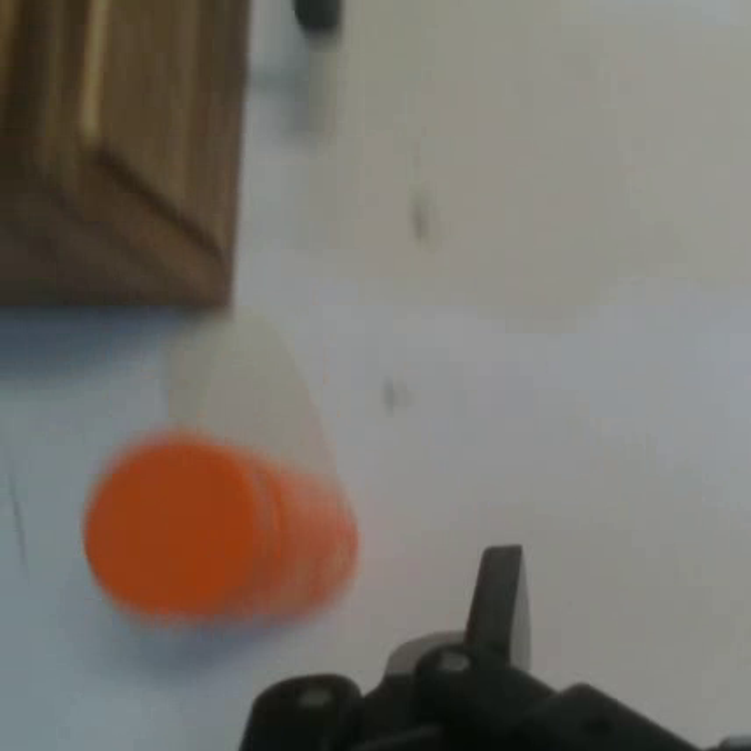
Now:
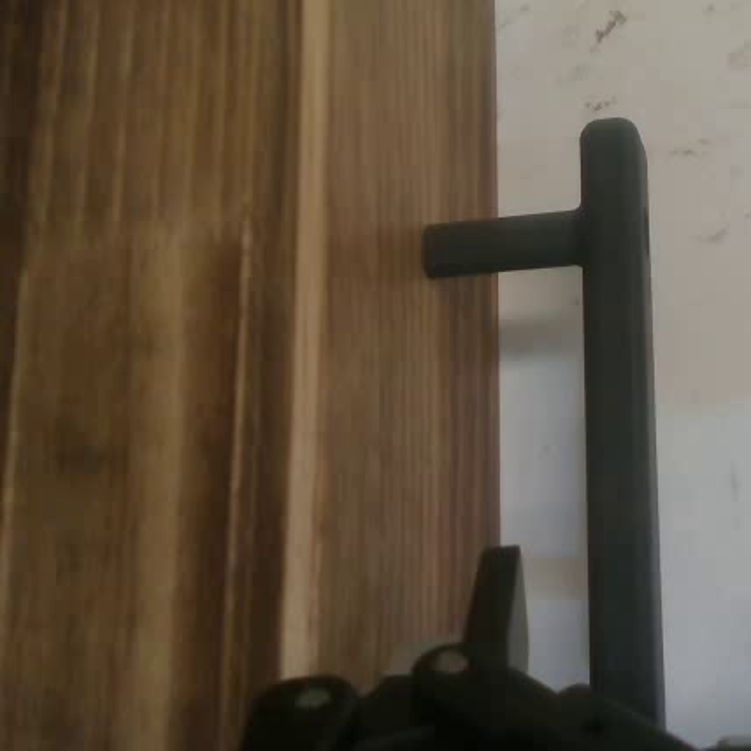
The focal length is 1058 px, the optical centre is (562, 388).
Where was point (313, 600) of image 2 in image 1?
out of view
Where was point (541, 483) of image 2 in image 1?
out of view
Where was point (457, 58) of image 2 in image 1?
out of view
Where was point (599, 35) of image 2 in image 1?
out of view
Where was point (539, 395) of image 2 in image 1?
out of view
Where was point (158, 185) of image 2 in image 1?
out of view
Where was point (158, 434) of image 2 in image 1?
out of view
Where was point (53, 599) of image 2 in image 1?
out of view
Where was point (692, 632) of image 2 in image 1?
out of view
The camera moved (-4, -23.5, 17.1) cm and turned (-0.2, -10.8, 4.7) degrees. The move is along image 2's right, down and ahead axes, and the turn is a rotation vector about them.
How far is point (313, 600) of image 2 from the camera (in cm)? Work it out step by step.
Same point in image 1: out of view, so can't triangulate
Depth by eye ≈ 19.7 cm
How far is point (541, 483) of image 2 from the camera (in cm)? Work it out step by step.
Same point in image 1: out of view, so can't triangulate
Depth by eye ≈ 31.5 cm
